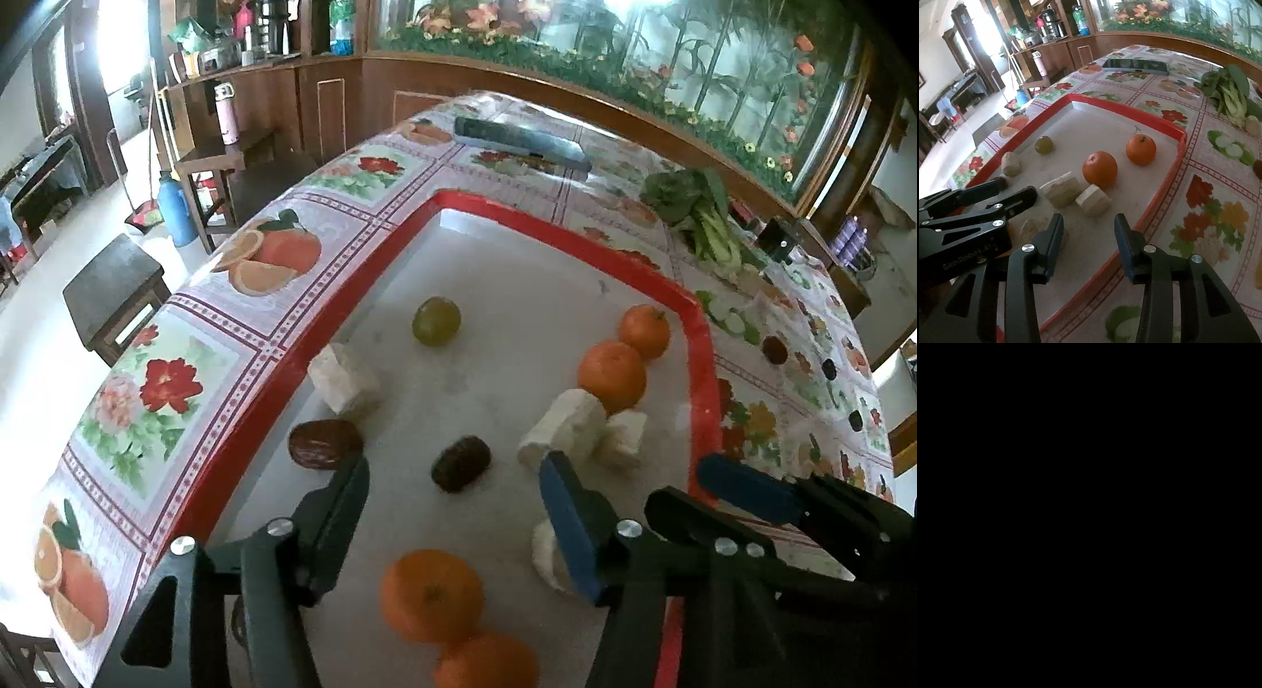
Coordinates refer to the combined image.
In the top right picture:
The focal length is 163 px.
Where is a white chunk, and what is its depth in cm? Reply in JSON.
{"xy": [1093, 200], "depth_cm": 14.1}
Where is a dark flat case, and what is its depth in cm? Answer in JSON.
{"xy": [1136, 66], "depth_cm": 31.1}
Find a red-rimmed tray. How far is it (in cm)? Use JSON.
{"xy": [1115, 106], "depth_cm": 20.7}
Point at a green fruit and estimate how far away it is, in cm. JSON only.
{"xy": [1044, 144], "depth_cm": 20.8}
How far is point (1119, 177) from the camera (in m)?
0.174
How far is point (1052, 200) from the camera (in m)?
0.150
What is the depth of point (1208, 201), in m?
0.134
